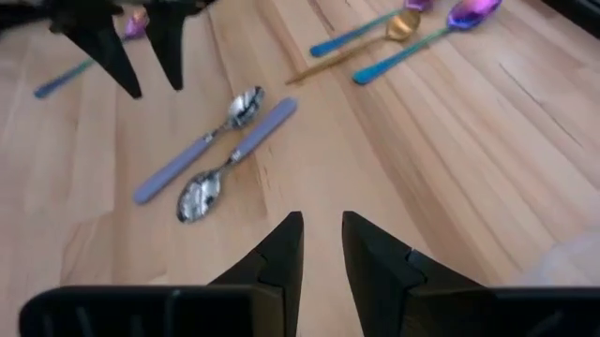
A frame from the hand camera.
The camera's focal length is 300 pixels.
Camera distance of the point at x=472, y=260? The depth is 0.225 metres.
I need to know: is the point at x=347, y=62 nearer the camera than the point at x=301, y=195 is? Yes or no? No
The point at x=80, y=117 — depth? Approximately 0.364 metres.
